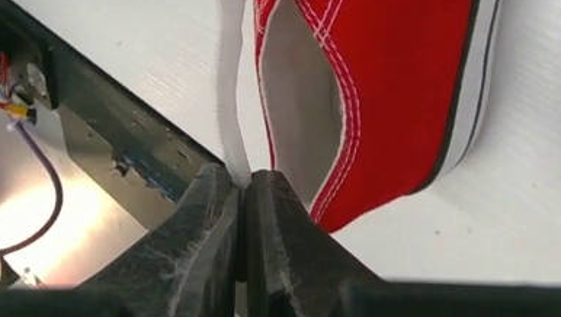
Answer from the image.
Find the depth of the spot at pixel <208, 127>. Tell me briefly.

About 38.2 cm from the camera.

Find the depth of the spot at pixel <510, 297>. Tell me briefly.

About 3.4 cm from the camera.

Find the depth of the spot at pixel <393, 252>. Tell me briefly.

About 31.6 cm from the camera.

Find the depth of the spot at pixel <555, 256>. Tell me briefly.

About 24.8 cm from the camera.

